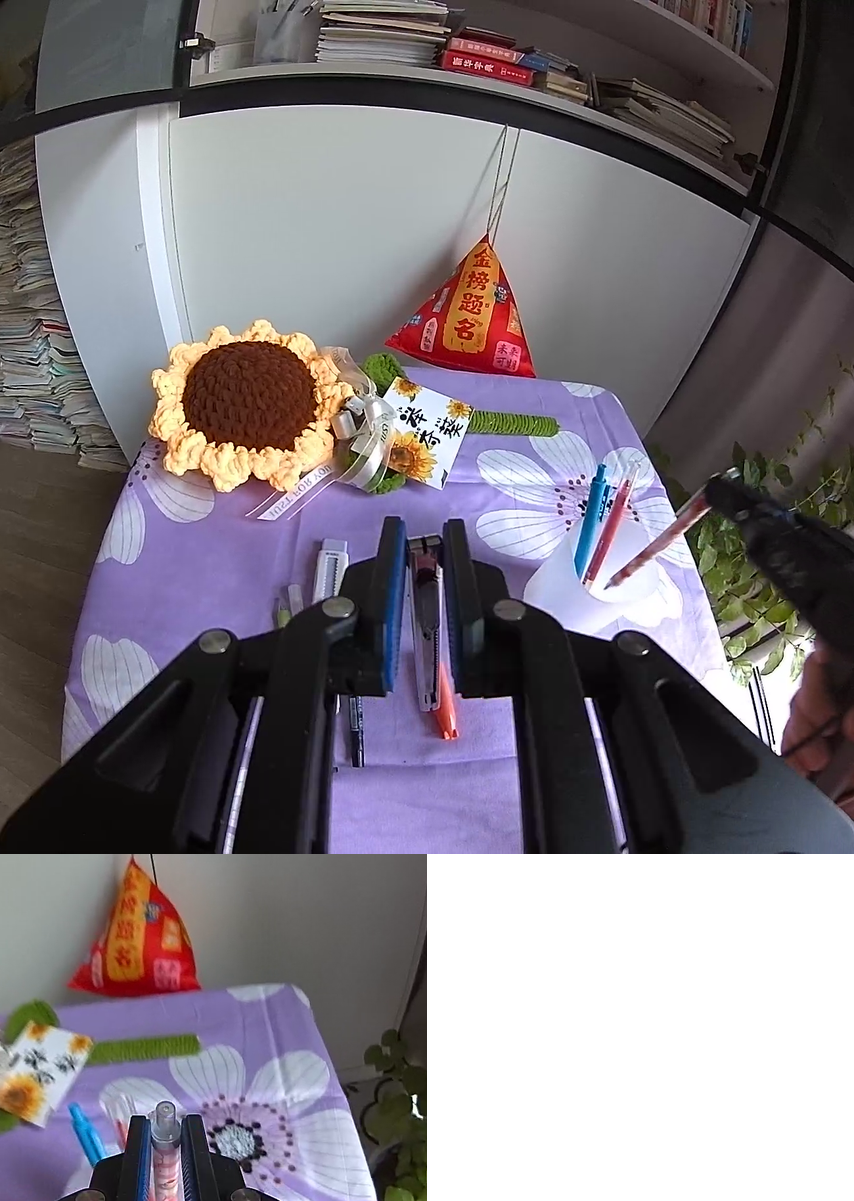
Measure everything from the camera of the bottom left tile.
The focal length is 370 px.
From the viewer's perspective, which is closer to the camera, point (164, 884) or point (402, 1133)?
point (402, 1133)

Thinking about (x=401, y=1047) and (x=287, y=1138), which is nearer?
(x=287, y=1138)

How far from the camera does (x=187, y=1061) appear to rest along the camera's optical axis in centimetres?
38.3

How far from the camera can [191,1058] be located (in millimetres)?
384

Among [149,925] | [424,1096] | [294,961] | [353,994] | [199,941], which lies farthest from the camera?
[353,994]

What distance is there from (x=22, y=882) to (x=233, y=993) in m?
0.391

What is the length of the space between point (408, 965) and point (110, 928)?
2.031 ft

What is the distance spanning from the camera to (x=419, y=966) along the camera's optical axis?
0.789 meters

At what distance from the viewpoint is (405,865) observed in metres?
0.580

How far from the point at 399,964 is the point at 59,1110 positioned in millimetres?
712

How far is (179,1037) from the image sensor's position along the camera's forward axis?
0.382m

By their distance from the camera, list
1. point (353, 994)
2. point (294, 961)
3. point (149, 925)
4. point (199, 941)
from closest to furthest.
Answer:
point (149, 925) → point (199, 941) → point (294, 961) → point (353, 994)

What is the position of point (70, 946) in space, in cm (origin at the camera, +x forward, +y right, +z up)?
(61.8, -25.0, 14.5)

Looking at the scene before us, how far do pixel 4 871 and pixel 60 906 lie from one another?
11.8 cm

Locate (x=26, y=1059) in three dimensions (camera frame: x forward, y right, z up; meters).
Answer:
(0.351, -0.192, -0.034)

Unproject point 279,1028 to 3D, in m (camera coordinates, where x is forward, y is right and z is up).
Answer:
(0.411, 0.073, -0.001)

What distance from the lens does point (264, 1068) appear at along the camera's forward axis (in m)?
0.368

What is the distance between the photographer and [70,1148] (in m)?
0.309

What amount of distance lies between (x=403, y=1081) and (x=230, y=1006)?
345mm

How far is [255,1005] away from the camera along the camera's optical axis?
44.2 centimetres

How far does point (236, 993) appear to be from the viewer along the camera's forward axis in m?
0.457

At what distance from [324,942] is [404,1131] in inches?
14.48

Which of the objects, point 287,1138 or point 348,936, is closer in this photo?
point 287,1138
